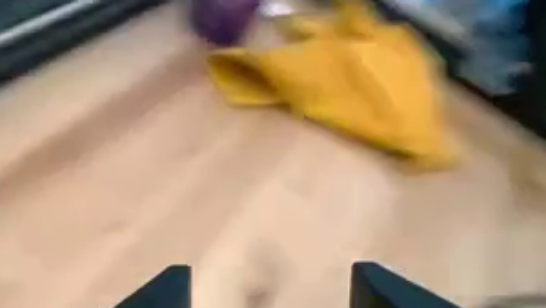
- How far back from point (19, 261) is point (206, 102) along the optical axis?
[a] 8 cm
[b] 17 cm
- b
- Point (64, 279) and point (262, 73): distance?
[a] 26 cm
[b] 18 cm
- a
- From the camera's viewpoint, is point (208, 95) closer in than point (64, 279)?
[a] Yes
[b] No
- b
